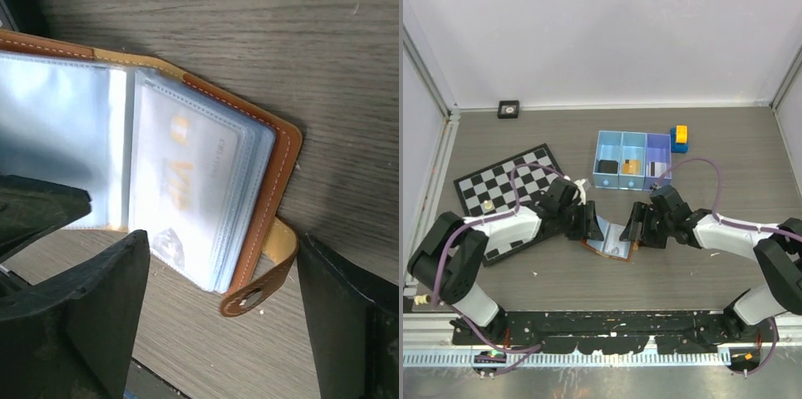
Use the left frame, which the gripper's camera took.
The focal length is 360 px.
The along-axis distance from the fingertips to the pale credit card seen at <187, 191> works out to 1.0 inches.
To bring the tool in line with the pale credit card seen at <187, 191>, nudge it left.
